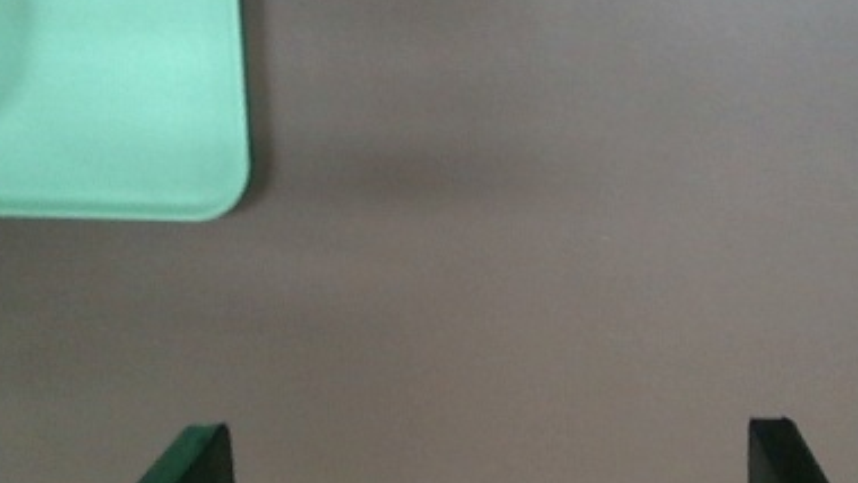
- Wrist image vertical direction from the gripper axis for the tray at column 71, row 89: up
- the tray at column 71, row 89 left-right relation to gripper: left
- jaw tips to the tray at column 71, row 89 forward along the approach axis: 34.0 centimeters
